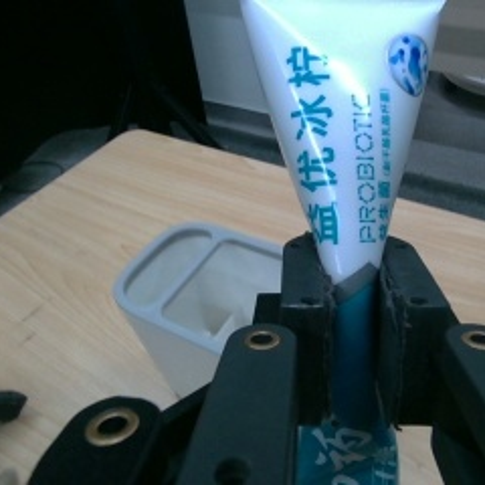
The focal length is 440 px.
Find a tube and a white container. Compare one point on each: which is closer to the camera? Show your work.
Tube: pixel (340, 49), depth ≈ 7.7 cm
White container: pixel (188, 285), depth ≈ 25.8 cm
Depths: 7.7 < 25.8
Closer to the camera: tube
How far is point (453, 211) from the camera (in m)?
1.320
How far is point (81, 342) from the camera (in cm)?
35.6
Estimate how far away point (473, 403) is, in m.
0.060
